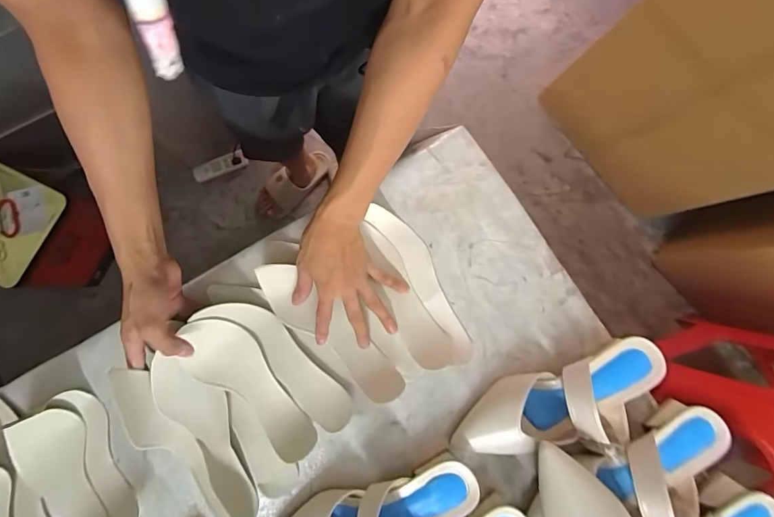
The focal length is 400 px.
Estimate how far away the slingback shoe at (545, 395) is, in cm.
46.5
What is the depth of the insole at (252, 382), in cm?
47.3
